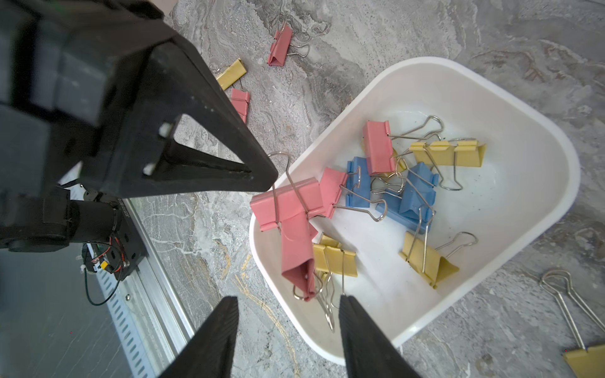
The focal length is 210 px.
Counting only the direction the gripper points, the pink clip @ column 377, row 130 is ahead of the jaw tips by 15.8 cm.
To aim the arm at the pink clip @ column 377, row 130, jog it 8.8 cm right and 3.8 cm up.
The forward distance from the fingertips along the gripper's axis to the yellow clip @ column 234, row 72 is 30.2 cm.
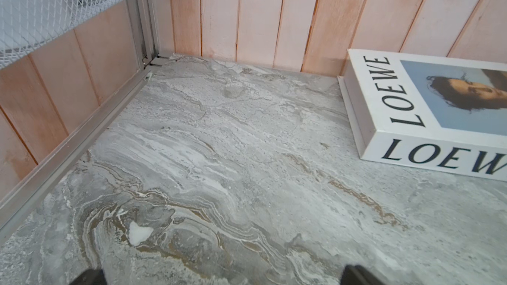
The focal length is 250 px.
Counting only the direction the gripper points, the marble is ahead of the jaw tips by 11.7 cm.
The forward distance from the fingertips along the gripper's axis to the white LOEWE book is 17.2 cm.
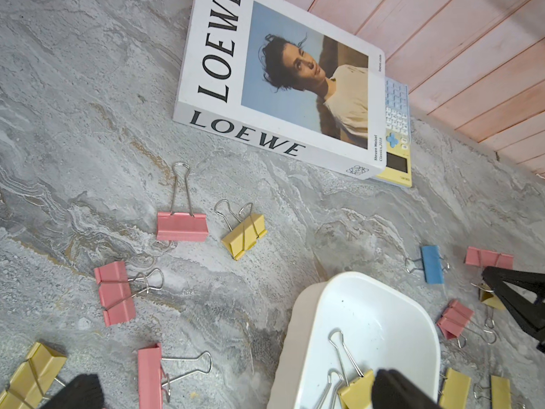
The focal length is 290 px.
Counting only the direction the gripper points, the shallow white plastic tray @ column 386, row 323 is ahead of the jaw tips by 18.9 cm.
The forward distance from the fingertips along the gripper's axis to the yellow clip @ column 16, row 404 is 7.3 cm.
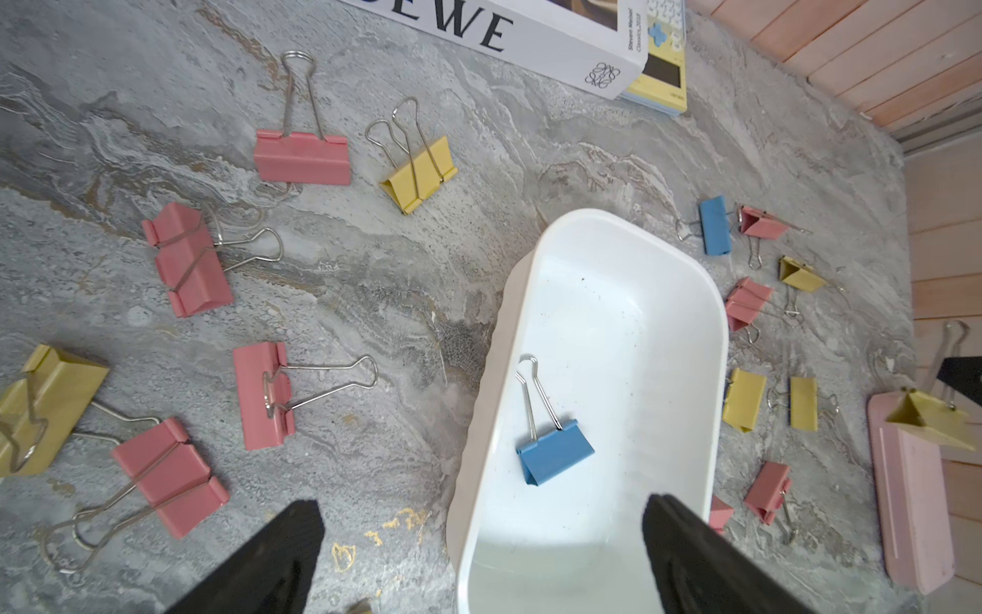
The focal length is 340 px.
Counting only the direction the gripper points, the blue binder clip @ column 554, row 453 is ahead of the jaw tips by 11.3 cm.
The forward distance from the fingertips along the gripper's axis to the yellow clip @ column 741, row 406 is 18.5 cm.
